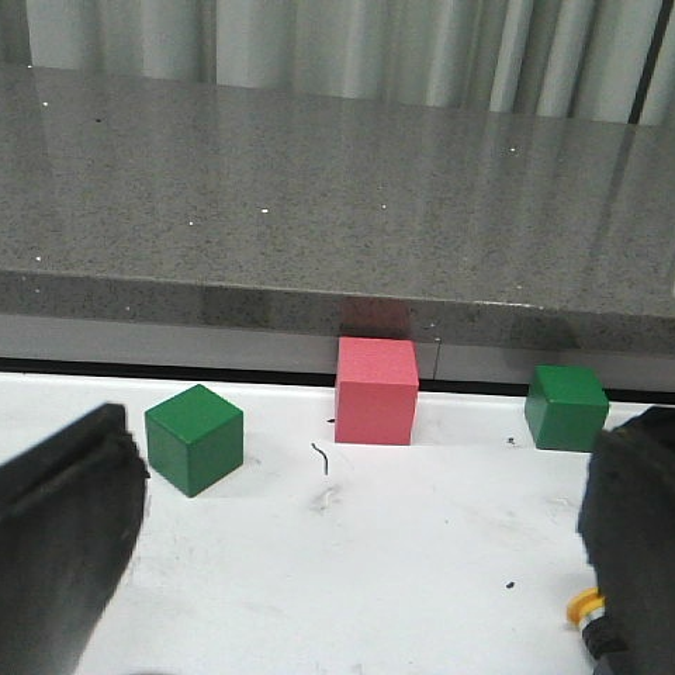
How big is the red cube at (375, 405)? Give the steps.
True size ≈ 8.1 cm
Edges: (374, 444), (379, 340)
Size in pixels = √((379 − 374)² + (444 − 340)²) = 104 px
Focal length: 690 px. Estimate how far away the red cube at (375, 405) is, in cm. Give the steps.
Depth = focal length × true size ÷ size in pixels = 690 × 8.1 ÷ 104 = 53.7 cm
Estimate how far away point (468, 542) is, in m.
0.464
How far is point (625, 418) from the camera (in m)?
0.593
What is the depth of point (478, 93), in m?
1.122
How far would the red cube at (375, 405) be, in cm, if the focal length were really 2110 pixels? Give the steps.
Depth = focal length × true size ÷ size in pixels = 2110 × 8.1 ÷ 104 = 164.3 cm
